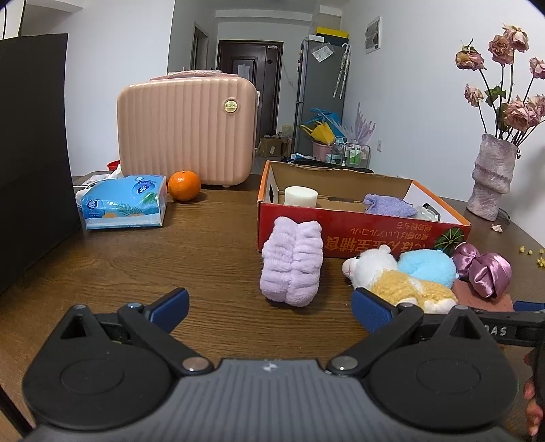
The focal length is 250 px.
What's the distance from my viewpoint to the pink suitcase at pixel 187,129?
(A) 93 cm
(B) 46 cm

B

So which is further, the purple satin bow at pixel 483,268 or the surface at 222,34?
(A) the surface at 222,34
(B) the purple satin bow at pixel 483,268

A

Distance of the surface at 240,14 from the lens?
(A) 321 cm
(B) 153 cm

A

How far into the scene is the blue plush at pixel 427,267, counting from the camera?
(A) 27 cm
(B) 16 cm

A

